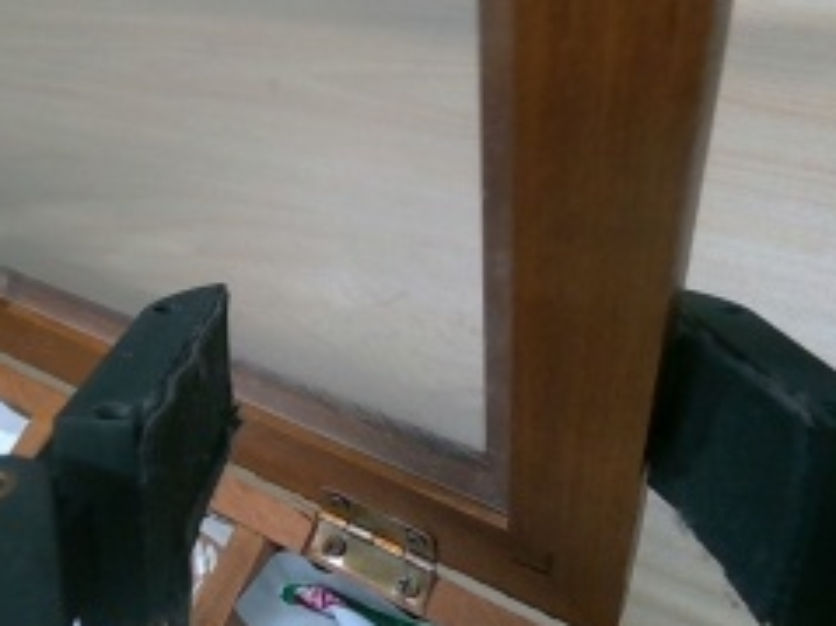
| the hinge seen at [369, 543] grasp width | 0.5 inches |
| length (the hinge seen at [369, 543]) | 0.9 inches |
